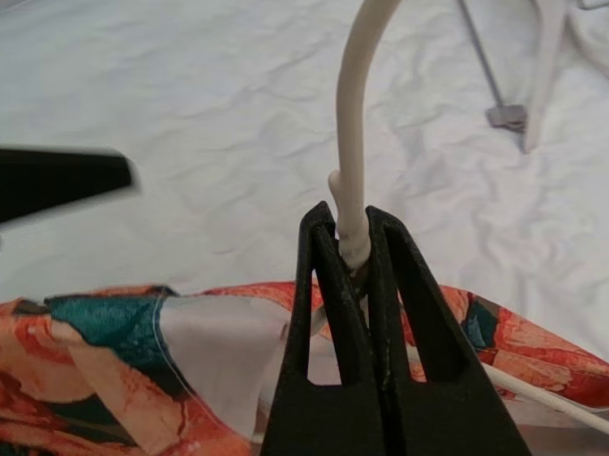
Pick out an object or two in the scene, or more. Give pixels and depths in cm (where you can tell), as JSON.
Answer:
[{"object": "bed", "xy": [119, 53], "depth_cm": 71.5}, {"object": "hanger", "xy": [354, 112]}]

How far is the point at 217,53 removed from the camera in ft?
2.45

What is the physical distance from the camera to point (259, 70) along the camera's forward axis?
738mm

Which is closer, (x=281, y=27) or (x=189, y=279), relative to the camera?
(x=189, y=279)

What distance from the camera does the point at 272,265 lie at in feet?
1.93

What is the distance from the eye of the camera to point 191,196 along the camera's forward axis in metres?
0.62

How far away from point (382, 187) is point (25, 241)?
16.36 inches

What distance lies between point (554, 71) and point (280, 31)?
413mm

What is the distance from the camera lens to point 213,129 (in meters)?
0.67

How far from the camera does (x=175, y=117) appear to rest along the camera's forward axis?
0.67m

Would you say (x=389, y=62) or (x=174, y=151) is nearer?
(x=174, y=151)

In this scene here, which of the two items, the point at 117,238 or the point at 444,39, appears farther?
the point at 444,39

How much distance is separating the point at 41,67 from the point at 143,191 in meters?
0.23

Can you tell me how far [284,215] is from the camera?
0.62 meters

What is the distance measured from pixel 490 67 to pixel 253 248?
469 millimetres

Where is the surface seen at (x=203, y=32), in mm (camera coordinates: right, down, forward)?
(-145, -281, 763)

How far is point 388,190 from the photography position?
2.182 ft

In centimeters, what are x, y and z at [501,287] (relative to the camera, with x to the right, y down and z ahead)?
(23.1, 7.1, 60.8)
